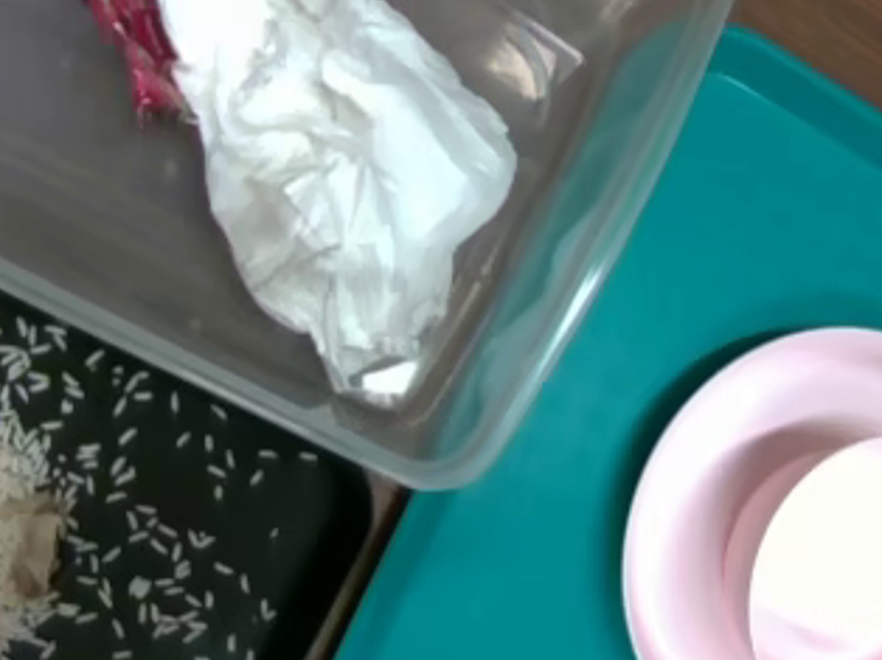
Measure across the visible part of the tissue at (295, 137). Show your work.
Real size ~ 8.7 cm
Edge pixels: (212, 208), (418, 34)
Size in pixels = sqrt((418 - 212)**2 + (208 - 34)**2) = 270 px
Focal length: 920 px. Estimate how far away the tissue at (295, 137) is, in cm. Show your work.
Distance from the camera = focal length * real size / size in pixels = 920 * 8.7 / 270 = 29.6 cm
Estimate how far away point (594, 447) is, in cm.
36.3
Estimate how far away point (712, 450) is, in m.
0.367
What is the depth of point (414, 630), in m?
0.349
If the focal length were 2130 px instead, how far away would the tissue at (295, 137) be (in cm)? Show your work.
Distance from the camera = focal length * real size / size in pixels = 2130 * 8.7 / 270 = 68.6 cm
